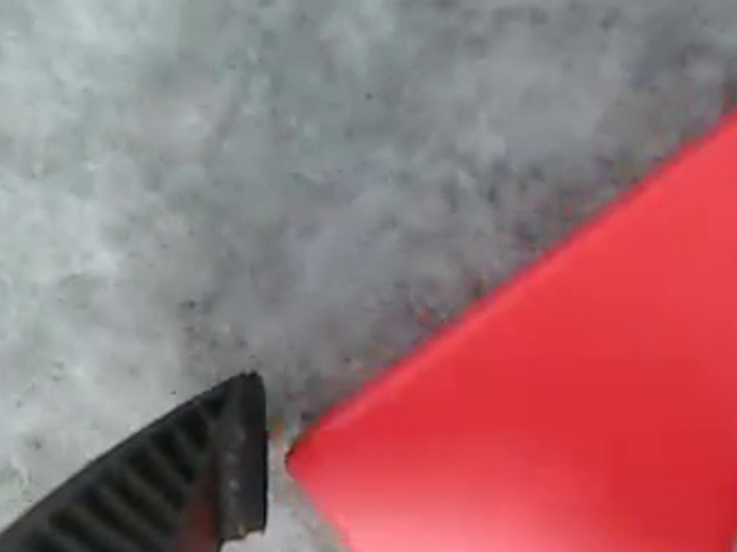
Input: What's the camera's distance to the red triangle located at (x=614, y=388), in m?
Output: Looks like 0.106 meters.
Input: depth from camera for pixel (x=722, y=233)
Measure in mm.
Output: Its depth is about 101 millimeters.
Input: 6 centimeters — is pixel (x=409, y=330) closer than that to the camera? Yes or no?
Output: No
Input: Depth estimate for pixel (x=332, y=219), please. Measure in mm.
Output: Pixel (x=332, y=219) sits about 113 millimeters away.
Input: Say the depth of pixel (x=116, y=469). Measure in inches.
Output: I'd say 4.0 inches.
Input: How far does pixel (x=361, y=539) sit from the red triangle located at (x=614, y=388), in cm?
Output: Straight line: 3.2 centimeters.
